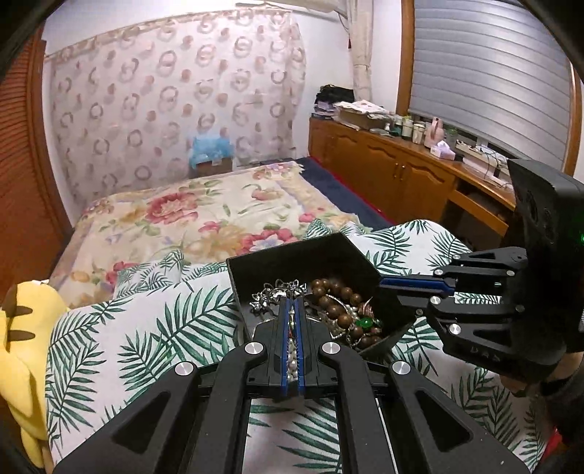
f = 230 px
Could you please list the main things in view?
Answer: Black box, beads, leaf-print cloth, floral bed, curtain, wooden cabinet, window blind, yellow chair, robot gripper
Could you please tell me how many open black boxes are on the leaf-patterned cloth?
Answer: One
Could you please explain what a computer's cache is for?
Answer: A cache keeps frequently used data close at hand so the computer can get to it faster.
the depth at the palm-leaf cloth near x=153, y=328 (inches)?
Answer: 7.7 inches
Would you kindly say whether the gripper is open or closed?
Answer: Open, around the box's contents or edge, though its exact state is hard to tell
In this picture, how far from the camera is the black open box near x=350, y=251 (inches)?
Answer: 9.1 inches
